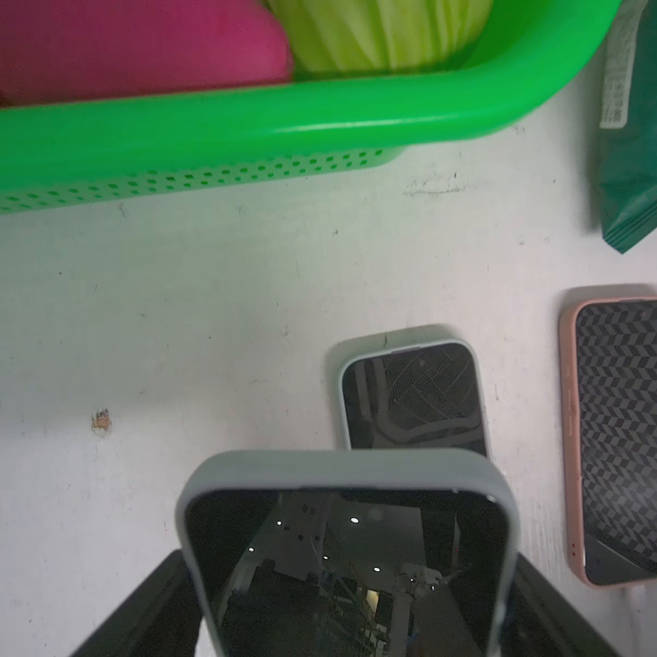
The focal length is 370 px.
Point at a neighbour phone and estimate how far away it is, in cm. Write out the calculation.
Location: (411, 402)
Endpoints: (341, 409), (480, 396)
Size in the image = sqrt((480 - 341)^2 + (409 - 396)^2) = 140 px
Actual size ≈ 7.4 cm
Depth = focal length * actual size / size in the image = 370 * 7.4 / 140 = 19.6 cm
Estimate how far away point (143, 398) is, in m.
0.18
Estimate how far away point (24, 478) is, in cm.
17.5
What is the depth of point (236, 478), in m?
0.07
